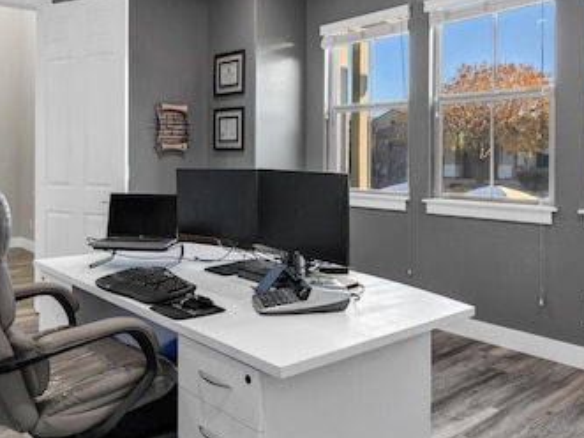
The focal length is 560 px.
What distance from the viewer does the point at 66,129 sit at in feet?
13.0

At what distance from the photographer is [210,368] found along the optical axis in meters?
1.64

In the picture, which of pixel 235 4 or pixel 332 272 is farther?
pixel 235 4

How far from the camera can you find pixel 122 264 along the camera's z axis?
2555 millimetres

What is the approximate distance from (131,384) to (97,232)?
229cm

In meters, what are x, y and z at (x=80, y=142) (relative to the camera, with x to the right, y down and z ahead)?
(-1.53, -0.56, 3.90)

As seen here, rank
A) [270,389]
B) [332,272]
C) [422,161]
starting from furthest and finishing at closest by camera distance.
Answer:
[422,161] > [332,272] > [270,389]

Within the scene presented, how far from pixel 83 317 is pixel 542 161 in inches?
111

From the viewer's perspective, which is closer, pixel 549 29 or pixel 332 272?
pixel 332 272

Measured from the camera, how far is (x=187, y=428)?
5.74 ft

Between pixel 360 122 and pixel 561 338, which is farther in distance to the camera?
pixel 360 122

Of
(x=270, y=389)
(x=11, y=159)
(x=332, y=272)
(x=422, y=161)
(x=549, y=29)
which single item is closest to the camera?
(x=270, y=389)

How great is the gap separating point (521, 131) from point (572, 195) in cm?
51

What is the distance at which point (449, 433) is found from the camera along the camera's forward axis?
2.71m

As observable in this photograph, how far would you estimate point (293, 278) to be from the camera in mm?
2057

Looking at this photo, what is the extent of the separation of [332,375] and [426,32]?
3.05 metres

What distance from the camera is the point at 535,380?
3.32m

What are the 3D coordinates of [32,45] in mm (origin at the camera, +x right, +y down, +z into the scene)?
(-3366, -2251, 6812)

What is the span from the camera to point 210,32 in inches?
190

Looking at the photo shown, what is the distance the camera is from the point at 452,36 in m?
3.93

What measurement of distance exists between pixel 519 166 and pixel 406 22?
1319mm

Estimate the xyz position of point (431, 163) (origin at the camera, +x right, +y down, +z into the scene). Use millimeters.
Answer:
(975, -410, 4087)

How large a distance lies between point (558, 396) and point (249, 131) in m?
2.72
